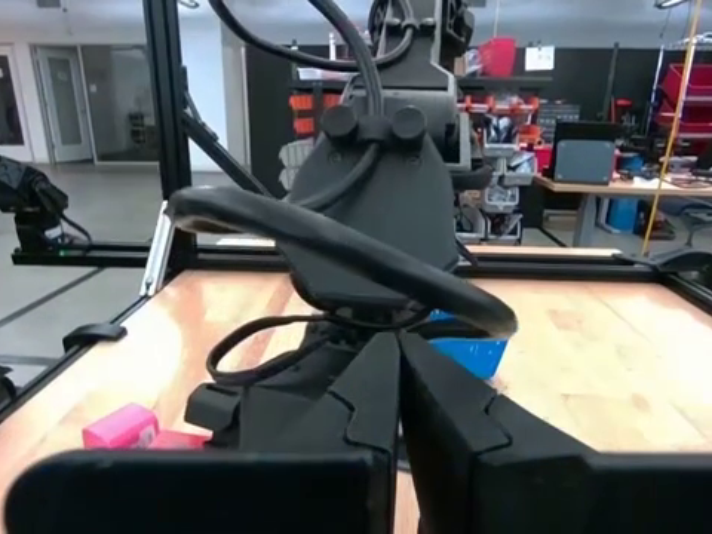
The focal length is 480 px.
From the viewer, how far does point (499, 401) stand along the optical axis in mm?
71

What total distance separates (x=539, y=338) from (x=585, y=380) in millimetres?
85

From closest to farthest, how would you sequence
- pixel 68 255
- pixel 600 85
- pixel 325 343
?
pixel 325 343 → pixel 68 255 → pixel 600 85

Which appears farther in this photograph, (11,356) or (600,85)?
(600,85)

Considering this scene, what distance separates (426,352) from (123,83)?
524.8 centimetres

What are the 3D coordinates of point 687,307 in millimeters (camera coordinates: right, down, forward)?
(432, 53, 625)

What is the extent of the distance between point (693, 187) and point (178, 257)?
2.284m

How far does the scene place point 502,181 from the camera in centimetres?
213.6

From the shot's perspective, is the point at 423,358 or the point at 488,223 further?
the point at 488,223

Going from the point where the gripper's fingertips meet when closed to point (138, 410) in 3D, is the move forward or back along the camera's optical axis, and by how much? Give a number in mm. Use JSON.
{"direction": "forward", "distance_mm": 233}

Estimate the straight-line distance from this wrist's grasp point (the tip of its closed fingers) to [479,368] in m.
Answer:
0.350

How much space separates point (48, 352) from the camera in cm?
208.7

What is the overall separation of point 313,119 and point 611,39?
283.6 cm

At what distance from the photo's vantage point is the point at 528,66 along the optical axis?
3.593 m

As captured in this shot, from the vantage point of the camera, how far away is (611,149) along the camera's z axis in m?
2.042

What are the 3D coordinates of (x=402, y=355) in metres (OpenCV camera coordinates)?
(0.009, 0.017, 0.092)

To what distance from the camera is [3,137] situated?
4431mm

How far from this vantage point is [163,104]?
25.90 inches

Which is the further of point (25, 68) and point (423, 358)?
point (25, 68)

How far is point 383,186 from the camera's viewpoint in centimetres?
17.5

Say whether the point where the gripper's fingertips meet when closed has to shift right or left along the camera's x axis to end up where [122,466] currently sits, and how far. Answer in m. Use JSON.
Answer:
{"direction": "left", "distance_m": 0.026}

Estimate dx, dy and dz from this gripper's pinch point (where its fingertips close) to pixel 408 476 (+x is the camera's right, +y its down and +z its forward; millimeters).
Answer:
(28, 127, 224)

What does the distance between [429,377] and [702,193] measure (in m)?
2.483

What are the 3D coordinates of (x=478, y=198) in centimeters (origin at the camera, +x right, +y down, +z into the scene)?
(56.3, -31.7, 222.2)

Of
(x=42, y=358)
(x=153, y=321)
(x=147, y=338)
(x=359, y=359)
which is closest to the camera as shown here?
(x=359, y=359)

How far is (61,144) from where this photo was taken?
459.5 centimetres

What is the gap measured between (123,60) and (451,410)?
5.267 metres
